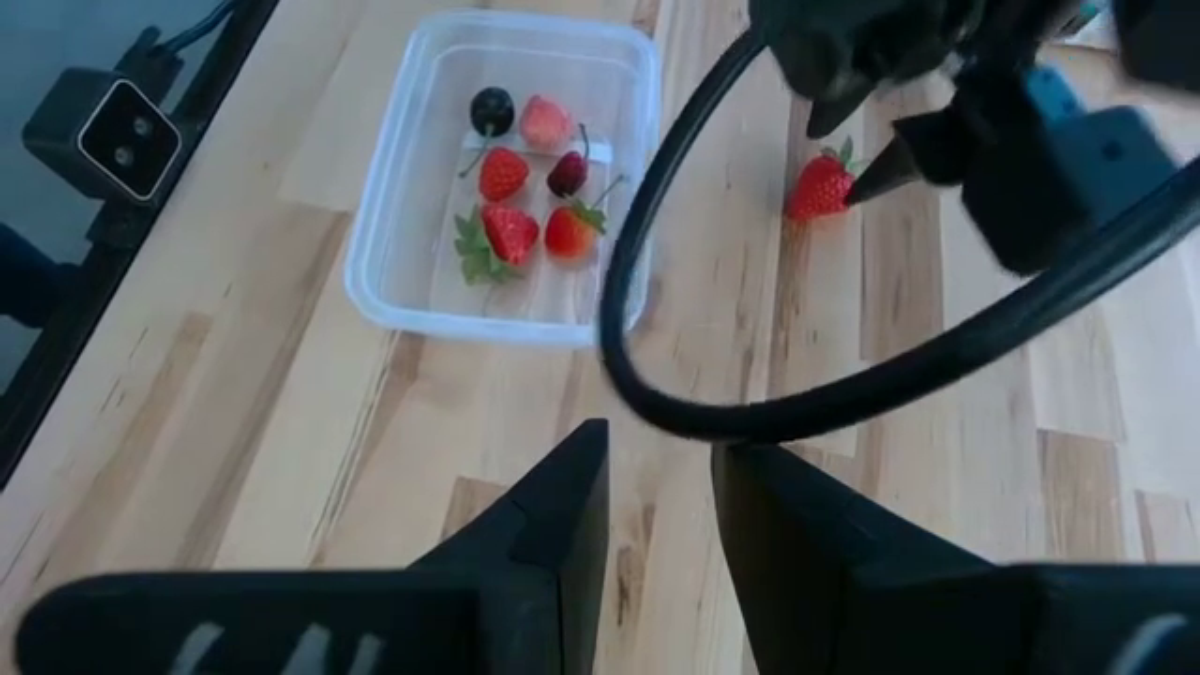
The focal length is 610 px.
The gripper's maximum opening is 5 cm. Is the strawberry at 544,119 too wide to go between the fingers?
No.
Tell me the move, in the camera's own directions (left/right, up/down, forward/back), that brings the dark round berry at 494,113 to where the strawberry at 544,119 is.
Right: 2.7 cm; down: 0.4 cm; back: 0.1 cm.
